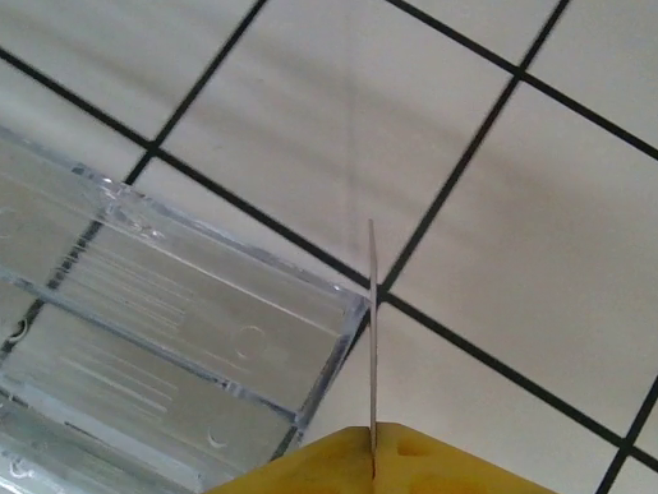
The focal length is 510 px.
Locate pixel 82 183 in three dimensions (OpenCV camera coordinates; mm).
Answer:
(-90, -23, 190)

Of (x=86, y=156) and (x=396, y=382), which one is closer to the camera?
(x=396, y=382)

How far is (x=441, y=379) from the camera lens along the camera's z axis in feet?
0.560

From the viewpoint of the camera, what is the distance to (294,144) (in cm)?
18.9

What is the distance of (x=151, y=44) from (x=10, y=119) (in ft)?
0.193

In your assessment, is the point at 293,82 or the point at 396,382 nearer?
the point at 396,382

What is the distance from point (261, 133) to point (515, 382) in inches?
5.04

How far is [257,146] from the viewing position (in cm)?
19.0

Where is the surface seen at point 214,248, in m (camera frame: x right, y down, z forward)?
(-0.041, 0.001, 0.183)

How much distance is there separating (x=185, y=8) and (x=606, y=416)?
8.52 inches

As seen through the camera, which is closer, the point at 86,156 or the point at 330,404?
the point at 330,404

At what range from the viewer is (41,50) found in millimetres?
201

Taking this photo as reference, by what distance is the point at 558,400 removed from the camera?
0.550 feet

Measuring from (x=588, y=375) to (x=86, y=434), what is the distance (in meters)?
0.174

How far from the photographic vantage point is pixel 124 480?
169 millimetres

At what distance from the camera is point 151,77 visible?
0.197m

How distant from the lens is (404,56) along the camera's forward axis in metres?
0.194
